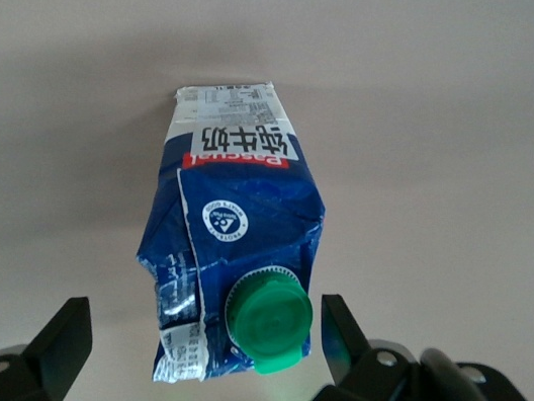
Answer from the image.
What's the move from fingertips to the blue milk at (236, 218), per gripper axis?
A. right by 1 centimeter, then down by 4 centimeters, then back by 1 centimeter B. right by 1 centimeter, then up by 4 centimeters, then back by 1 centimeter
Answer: B.
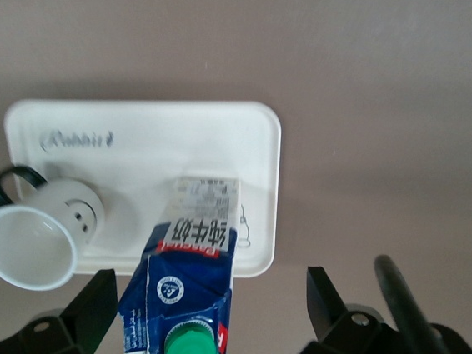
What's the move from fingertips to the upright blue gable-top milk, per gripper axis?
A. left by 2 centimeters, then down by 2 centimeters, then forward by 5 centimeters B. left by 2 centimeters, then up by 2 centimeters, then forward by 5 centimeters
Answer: A.
